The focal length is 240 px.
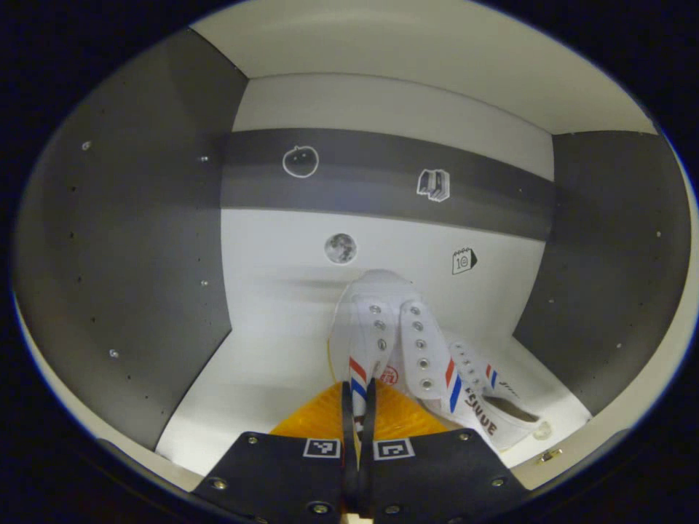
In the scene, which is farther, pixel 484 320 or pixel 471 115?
pixel 484 320

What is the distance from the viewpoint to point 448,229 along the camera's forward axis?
278 mm

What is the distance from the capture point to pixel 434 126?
22.9cm

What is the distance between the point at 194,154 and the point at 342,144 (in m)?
0.169

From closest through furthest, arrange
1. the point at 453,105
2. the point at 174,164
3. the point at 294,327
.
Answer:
1. the point at 174,164
2. the point at 453,105
3. the point at 294,327

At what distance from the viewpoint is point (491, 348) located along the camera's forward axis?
323 millimetres

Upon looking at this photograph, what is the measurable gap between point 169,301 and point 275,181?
19.3cm

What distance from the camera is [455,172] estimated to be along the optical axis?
0.823 feet

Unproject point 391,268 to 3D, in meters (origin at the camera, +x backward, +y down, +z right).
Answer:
(-0.293, 0.009, 0.053)

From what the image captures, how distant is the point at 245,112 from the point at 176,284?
0.247m

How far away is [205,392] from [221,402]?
28 mm

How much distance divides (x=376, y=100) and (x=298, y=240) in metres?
0.224

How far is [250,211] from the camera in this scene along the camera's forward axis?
0.855ft

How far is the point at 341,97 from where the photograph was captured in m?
0.214

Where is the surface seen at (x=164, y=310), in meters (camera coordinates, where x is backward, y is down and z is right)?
(-0.173, 0.054, -0.185)

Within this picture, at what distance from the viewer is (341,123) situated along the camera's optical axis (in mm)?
226

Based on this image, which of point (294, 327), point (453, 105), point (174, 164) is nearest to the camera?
point (174, 164)

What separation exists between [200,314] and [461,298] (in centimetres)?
36.6

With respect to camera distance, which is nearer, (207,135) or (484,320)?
(207,135)

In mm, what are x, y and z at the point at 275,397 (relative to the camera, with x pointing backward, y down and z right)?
(-218, 178, -88)

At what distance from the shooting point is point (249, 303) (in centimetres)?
30.5

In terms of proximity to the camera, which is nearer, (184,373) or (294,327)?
(184,373)

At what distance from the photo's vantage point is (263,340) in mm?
322
